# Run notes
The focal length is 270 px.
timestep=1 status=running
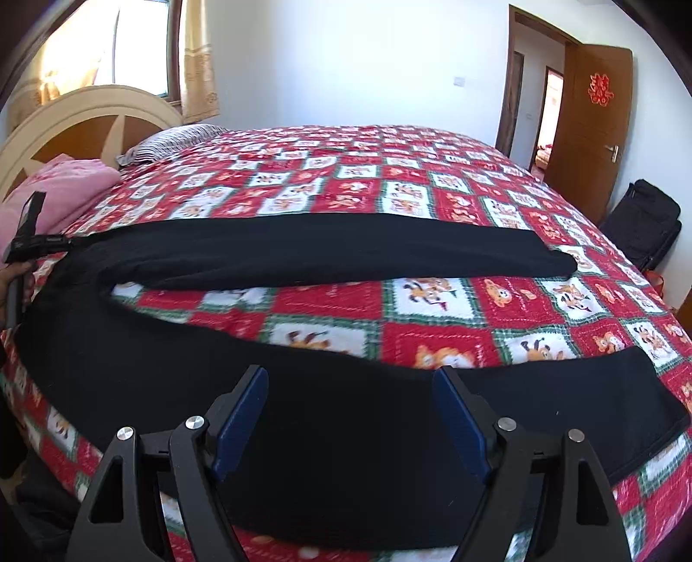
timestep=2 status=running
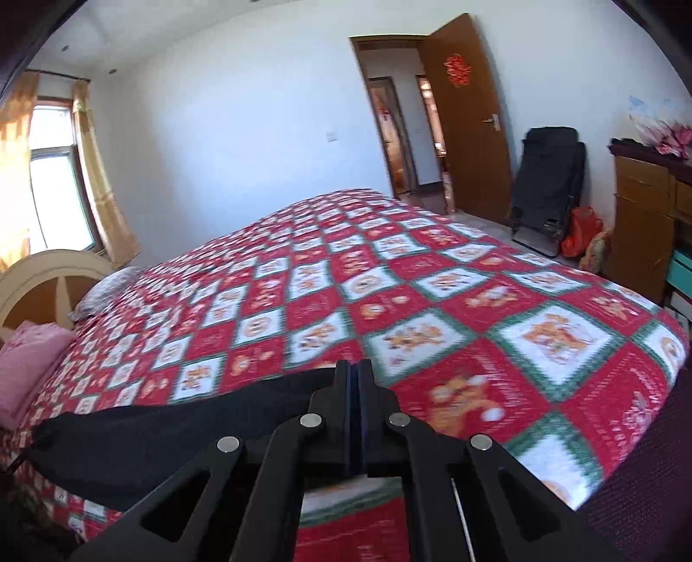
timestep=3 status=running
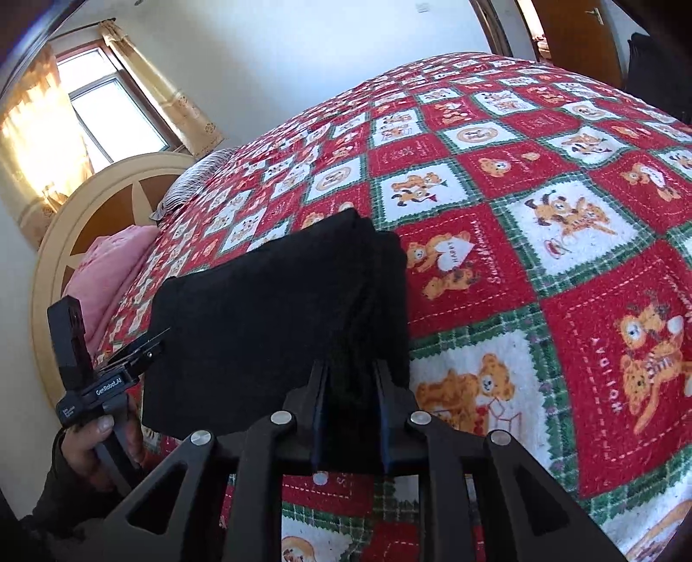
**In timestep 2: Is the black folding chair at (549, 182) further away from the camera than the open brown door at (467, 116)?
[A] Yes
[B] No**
B

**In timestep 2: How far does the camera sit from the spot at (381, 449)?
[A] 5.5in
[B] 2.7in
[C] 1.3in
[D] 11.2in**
B

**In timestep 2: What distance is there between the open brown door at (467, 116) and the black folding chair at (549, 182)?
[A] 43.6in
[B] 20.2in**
A

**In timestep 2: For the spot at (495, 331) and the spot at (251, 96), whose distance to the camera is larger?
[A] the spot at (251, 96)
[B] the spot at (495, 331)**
A

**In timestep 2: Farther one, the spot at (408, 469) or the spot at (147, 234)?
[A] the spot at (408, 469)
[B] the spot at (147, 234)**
B

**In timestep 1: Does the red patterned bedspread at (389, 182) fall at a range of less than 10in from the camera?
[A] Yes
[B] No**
B

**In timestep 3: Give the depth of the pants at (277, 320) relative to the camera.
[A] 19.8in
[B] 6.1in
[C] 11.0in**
B

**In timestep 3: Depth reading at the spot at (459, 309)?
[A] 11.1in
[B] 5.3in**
B

